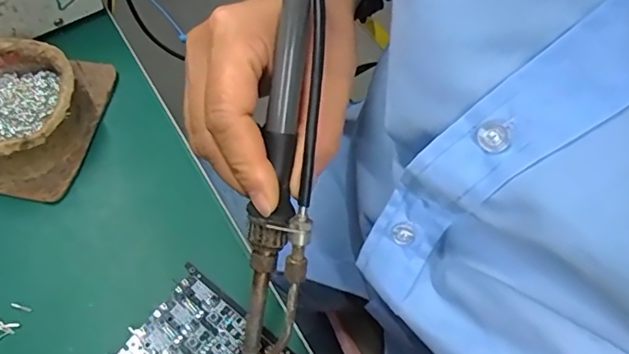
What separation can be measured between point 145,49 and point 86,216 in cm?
28.9

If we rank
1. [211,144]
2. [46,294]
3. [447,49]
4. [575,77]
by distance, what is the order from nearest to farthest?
[575,77], [447,49], [211,144], [46,294]

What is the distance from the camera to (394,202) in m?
0.279

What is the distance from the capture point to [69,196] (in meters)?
0.293

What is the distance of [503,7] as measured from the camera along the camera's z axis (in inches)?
7.80

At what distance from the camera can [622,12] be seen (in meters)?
0.180

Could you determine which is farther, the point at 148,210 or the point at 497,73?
the point at 148,210

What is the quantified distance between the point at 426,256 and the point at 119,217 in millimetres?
170

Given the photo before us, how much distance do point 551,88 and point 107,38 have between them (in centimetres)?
30.7

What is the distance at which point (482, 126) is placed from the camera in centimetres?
20.7

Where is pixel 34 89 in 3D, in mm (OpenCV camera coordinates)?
(-173, -54, 299)

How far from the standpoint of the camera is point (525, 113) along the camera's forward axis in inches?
7.80

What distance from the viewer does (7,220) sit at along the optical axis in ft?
0.933

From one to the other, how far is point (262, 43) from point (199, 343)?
0.494 ft

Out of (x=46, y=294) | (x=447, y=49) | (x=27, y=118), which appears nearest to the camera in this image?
(x=447, y=49)

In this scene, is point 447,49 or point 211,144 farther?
point 211,144

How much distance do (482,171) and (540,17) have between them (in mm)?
59

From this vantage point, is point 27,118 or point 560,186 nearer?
point 560,186

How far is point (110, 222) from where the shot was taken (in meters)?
0.289

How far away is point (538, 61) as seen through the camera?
194 millimetres

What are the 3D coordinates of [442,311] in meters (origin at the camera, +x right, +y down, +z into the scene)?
(0.064, 0.069, 0.287)

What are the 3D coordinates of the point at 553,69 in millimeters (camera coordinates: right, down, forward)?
(83, -38, 192)

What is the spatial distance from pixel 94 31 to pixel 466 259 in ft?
0.963
